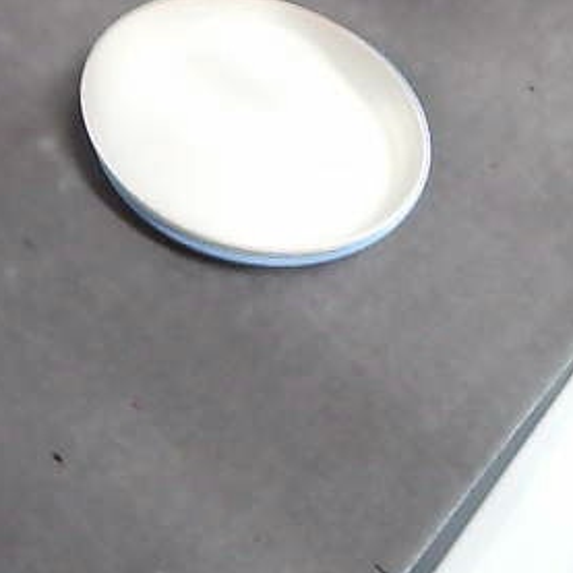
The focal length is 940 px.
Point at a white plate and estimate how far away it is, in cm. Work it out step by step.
Position in the image: (251, 125)
Opposite edges: (87, 128), (427, 128)
Size in pixels = 427 − 87 = 340 px
Real size ≈ 19.8 cm
Depth = focal length × real size / size in pixels = 940 × 19.8 / 340 = 54.7 cm
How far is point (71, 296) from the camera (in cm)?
48.4
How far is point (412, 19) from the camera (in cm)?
66.2
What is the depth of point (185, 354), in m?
0.476
